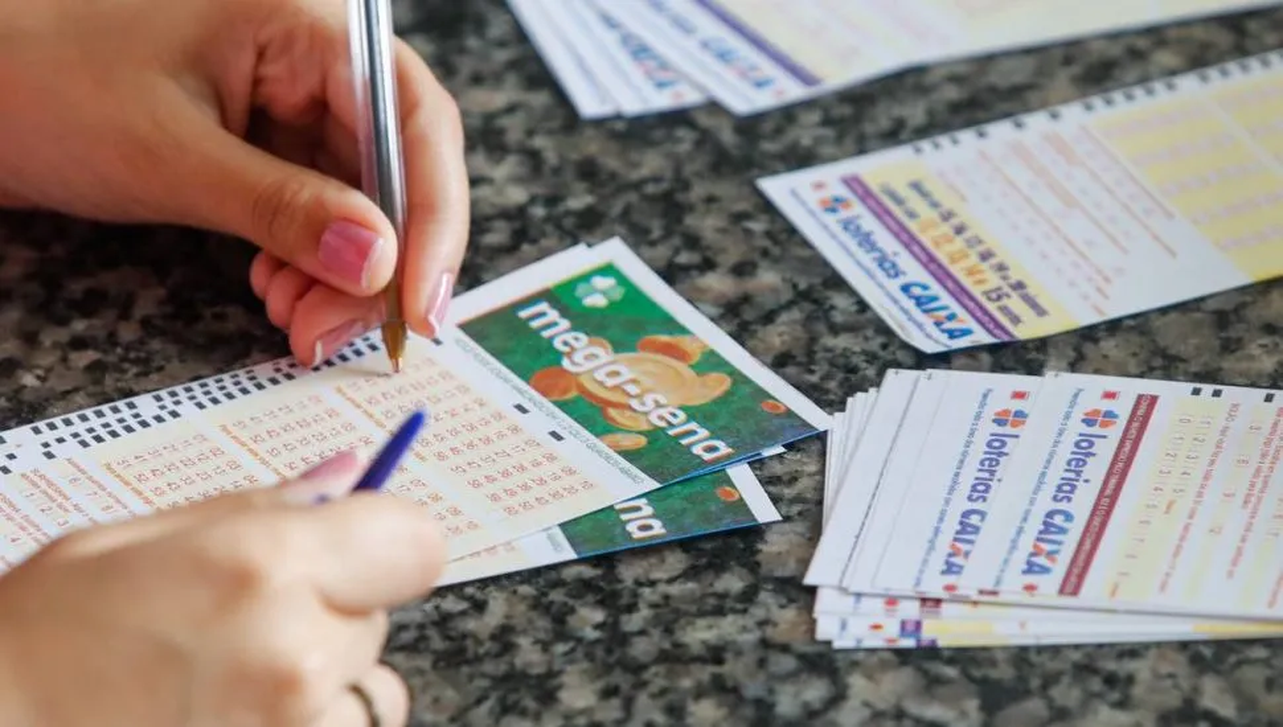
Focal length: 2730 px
Question: How far back from the lens is the white paper slip seen at [943, 485]?
[1] 32.5 inches [2] 68.7 inches
Answer: 1

